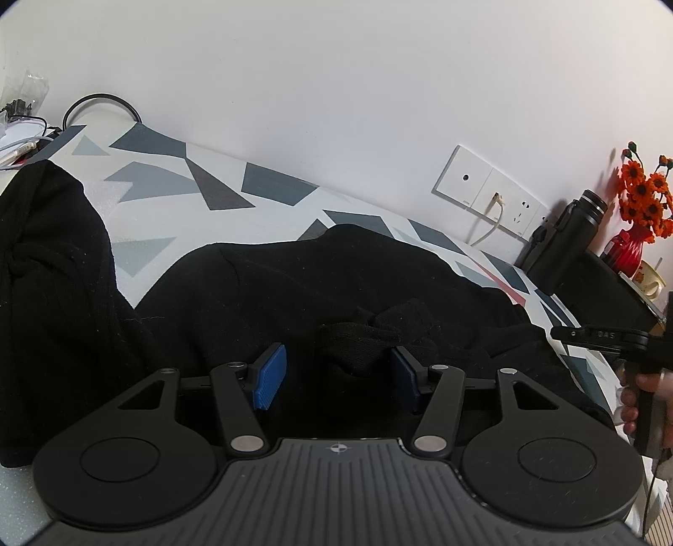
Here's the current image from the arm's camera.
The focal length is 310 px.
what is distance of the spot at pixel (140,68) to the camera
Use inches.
10.6 inches
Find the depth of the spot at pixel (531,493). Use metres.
0.035 metres
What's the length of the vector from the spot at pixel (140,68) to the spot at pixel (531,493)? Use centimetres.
47.5 centimetres
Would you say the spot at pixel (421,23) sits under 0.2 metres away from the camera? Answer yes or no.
no
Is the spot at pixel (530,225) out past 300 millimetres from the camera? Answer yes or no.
yes
